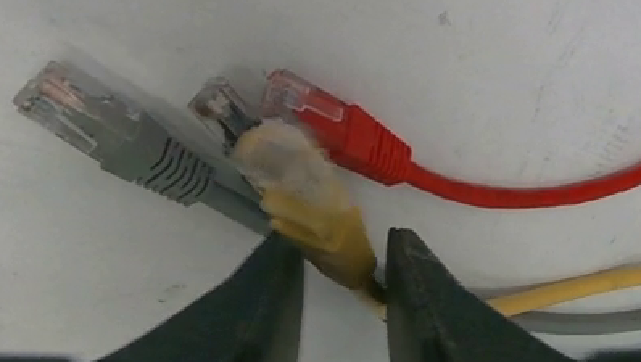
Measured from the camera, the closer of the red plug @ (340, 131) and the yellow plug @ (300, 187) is the yellow plug.
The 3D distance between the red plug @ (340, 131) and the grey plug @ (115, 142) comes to 5.0cm.
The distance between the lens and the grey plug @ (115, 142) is 15.4cm.
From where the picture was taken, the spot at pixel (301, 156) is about 13.5cm away.
